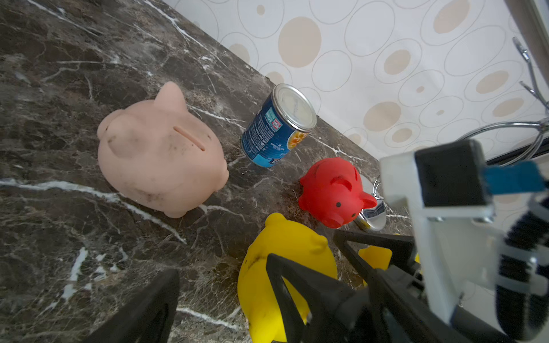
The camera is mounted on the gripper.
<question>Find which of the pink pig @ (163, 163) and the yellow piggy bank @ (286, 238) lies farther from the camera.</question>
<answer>the yellow piggy bank</answer>
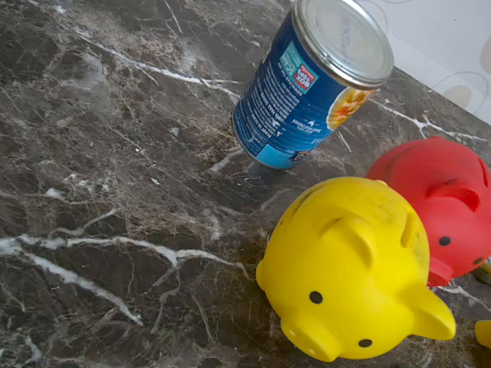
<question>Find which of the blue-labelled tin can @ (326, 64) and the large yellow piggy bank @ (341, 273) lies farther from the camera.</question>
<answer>the blue-labelled tin can</answer>
